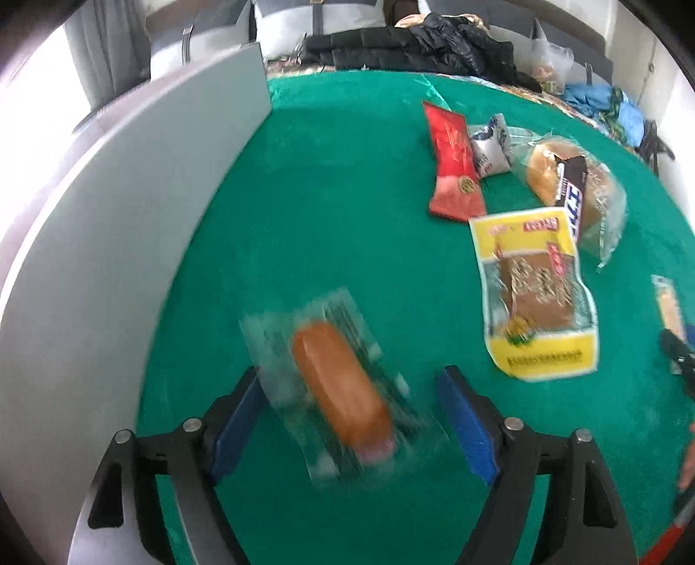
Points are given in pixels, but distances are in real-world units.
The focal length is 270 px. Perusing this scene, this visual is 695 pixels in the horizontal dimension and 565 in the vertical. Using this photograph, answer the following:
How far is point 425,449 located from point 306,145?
23.8 centimetres

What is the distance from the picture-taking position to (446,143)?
16.0 centimetres

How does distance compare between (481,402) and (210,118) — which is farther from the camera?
(210,118)

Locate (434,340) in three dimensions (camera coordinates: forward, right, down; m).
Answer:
(0.123, 0.040, 0.020)

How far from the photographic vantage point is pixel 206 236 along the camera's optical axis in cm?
15.9

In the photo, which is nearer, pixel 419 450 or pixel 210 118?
pixel 419 450

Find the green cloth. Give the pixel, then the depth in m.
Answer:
(339, 183), 0.177 m

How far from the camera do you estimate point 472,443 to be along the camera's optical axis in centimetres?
7.2

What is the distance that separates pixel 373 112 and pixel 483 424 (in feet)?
0.964

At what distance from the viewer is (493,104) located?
0.892 ft

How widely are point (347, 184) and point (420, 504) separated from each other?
19.4 centimetres

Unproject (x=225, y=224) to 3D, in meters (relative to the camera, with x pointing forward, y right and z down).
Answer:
(0.163, -0.085, -0.051)

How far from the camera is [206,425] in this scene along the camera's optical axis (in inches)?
2.70

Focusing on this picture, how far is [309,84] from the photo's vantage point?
0.299m

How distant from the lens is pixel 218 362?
4.71 inches

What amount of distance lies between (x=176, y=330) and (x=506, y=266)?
0.191m

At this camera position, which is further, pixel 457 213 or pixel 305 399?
pixel 457 213

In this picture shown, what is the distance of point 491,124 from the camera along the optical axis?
15.4 cm
